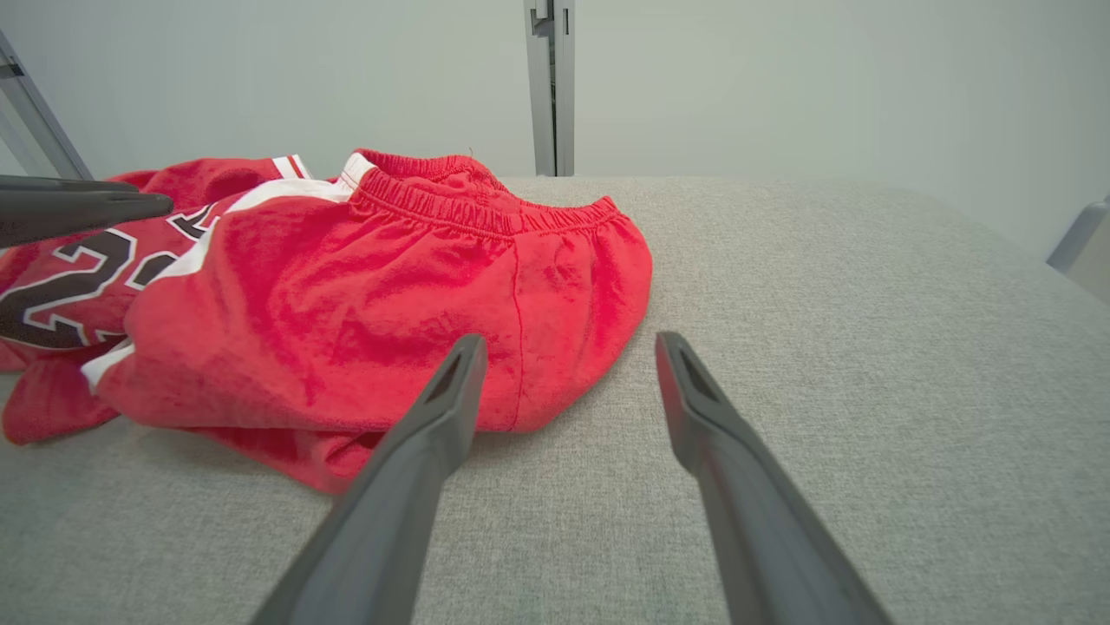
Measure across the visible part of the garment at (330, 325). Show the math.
True size ≈ 27.5 cm
Endpoints: (102, 398), (636, 229)
Size in the image = √((636 − 102)² + (398 − 229)²) = 560 px
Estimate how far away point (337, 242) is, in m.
0.216
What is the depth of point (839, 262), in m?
0.306
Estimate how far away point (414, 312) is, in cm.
18.9
